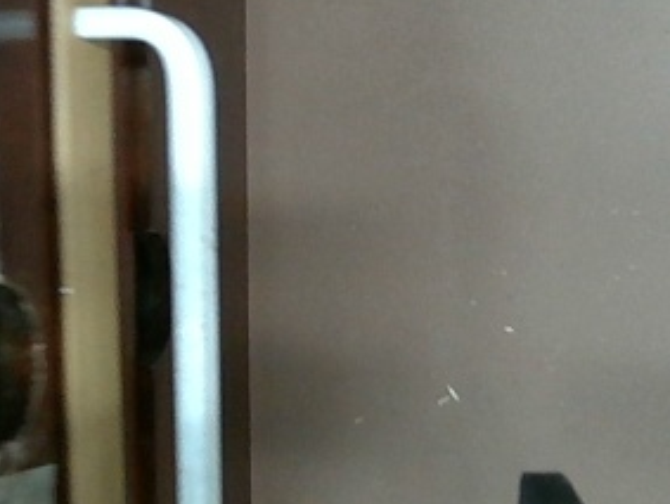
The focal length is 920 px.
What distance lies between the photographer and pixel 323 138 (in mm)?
370

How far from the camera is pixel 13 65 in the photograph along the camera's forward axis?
196mm

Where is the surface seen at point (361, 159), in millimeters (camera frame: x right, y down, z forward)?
(10, -38, 369)

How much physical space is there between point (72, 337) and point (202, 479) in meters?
0.05

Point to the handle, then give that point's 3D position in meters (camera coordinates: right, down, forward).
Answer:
[192, 306], at (-0.035, 0.013, 0.223)

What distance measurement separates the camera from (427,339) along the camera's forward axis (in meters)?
0.38

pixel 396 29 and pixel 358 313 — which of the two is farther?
pixel 358 313

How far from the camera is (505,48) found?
13.78 inches

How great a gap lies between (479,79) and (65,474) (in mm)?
215

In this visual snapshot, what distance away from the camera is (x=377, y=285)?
376 millimetres

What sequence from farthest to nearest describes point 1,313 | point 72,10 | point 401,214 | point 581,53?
point 401,214
point 581,53
point 72,10
point 1,313

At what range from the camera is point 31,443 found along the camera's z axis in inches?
8.26

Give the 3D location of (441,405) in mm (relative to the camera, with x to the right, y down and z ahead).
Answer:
(43, 62, 380)

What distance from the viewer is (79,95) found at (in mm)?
221

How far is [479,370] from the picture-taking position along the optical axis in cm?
37.4

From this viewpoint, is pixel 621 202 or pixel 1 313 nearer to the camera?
pixel 1 313

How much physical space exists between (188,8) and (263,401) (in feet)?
0.57

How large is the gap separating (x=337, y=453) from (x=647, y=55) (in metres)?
0.20
